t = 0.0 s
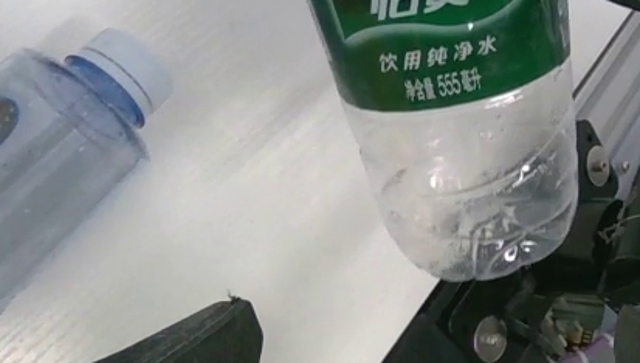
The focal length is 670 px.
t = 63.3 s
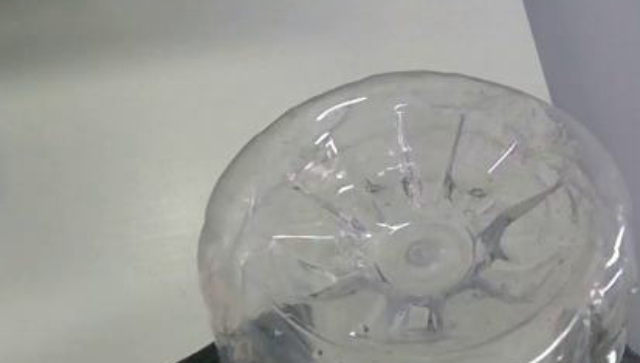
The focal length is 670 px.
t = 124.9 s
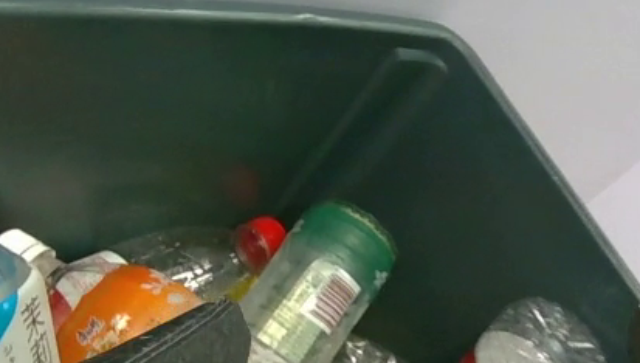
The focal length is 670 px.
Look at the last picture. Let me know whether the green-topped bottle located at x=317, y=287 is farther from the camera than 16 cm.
yes
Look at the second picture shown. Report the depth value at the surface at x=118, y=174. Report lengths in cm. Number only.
41.8
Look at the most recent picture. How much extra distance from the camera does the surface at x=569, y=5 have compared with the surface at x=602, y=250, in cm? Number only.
10.7
